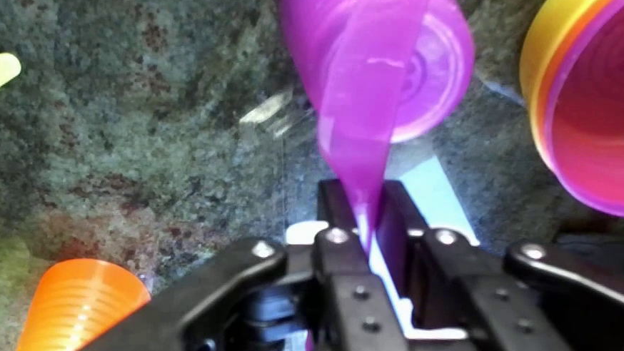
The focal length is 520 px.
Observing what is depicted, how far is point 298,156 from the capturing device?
0.968 feet

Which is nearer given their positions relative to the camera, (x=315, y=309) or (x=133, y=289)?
(x=315, y=309)

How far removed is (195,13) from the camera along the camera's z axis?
0.245 meters

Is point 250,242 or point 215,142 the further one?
point 215,142

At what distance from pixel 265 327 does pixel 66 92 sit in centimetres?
20.0

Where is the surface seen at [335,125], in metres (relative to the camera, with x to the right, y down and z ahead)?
(0.007, -0.015, 0.160)

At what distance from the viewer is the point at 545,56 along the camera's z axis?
8.76 inches

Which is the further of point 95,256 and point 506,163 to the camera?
point 95,256

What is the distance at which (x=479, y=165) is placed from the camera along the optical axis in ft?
1.005

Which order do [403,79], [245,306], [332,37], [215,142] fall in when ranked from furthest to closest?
[215,142], [332,37], [403,79], [245,306]

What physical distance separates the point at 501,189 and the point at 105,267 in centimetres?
24.9

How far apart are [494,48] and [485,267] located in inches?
6.93

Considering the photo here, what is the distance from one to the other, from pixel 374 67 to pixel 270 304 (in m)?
0.071

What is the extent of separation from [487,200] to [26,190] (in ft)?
0.895

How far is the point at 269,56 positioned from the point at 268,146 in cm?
5.3

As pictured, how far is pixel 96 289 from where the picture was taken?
1.039 feet

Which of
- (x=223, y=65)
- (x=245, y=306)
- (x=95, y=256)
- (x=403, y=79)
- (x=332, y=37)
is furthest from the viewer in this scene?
(x=95, y=256)

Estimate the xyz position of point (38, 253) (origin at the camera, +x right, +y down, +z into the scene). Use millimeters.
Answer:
(-177, 51, 326)

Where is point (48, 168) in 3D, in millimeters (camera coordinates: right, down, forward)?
(-152, -4, 289)

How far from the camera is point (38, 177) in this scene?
293 mm

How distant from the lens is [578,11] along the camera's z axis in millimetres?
210

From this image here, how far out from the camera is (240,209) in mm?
315

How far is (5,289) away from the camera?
0.343 meters
